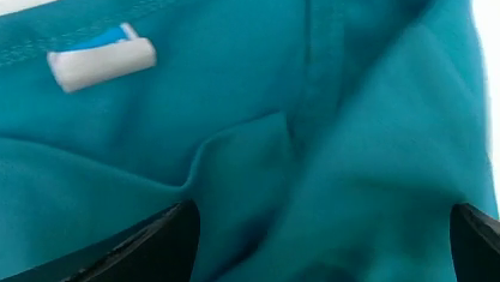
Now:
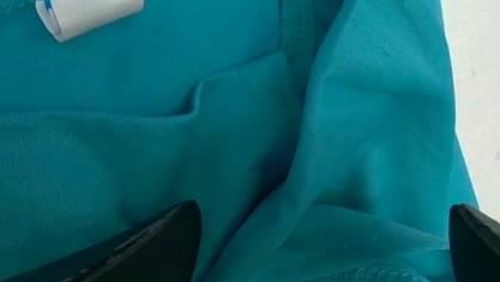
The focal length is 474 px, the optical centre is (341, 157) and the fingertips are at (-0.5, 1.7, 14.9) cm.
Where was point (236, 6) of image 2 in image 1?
[256, 62]
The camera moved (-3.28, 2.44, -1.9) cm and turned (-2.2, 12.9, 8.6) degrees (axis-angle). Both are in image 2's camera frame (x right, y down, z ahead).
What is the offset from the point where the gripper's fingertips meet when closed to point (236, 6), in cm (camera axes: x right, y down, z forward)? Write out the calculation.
Same point in image 1: (256, 62)
Lens distortion: small
Without the rotation = (256, 62) rotated by (2.2, -12.9, -8.6) degrees = (122, 59)
Shift in x = 122 - 236 = -114 px
Pixels from centre = 122 - 341 = -219 px
Depth = (focal length * move right - pixels from centre * move ahead) / shift = (474 * (-3.28) - (-219) * (-1.9)) / (-114) = (-1554.72 - 416.1) / (-114) = -1970.82 / (-114) = 17.3 cm
Right of the camera = (x - centre x) * depth / focal length = (236 - 341) * 17.3 / 474 = -3.8 cm
Down from the camera = (y - centre y) * depth / focal length = (6 - 157) * 17.3 / 474 = -5.5 cm
Offset = (right, down, depth) - fingertips = (-3.8, -5.5, 17.3) - (-0.5, 1.7, 14.9) = (-3.3, -7.2, 2.4) cm
Between the fingers? no
